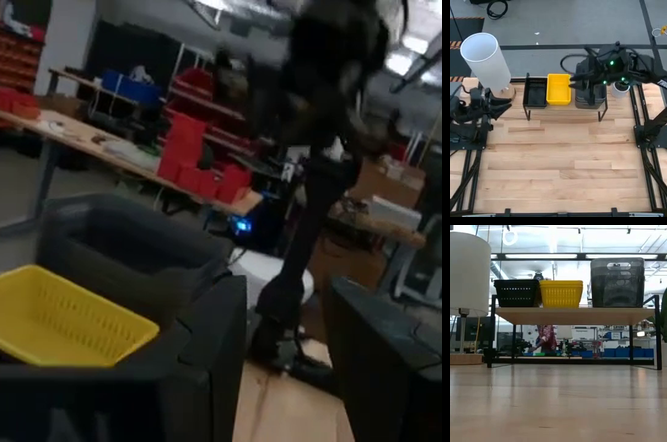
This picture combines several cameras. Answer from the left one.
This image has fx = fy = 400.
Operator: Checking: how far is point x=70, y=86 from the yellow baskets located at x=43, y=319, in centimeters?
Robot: Approx. 521.3 cm.
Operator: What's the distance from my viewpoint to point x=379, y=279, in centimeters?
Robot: Approx. 248.8 cm.
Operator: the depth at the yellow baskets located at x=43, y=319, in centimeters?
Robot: Approx. 41.4 cm.
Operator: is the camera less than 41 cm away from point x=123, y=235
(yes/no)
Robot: No.
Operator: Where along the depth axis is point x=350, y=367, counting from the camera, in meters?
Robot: Approx. 0.082 m.
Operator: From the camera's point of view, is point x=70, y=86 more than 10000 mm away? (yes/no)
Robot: No.
